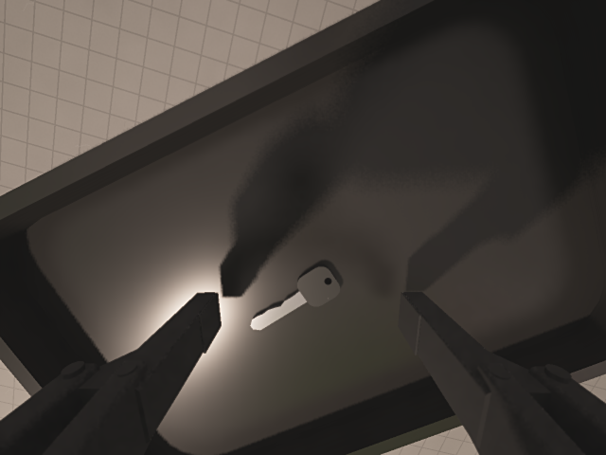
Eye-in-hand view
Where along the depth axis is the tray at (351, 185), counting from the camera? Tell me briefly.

It's 111 mm away.

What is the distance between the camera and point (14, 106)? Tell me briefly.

About 105 mm.

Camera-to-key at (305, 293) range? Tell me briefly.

Estimated at 118 mm.

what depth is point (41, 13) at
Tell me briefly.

Estimated at 98 mm.

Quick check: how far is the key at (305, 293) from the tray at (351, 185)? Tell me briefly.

It comes to 61 mm.

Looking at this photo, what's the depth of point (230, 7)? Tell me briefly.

The depth is 98 mm.

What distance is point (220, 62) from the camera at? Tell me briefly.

I'd estimate 102 mm.

